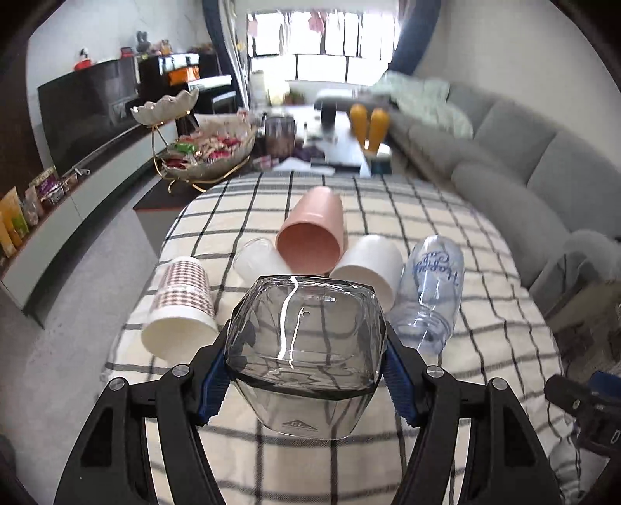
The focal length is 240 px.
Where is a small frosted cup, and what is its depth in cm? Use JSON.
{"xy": [258, 260], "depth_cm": 23.6}
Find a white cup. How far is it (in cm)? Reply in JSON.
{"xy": [371, 268], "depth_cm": 20.4}
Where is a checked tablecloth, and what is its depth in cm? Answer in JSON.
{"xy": [466, 342], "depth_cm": 21.7}
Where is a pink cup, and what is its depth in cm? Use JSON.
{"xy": [314, 237], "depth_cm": 25.0}
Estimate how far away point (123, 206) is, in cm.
131.9
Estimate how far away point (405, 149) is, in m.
1.62
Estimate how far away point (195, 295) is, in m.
0.19
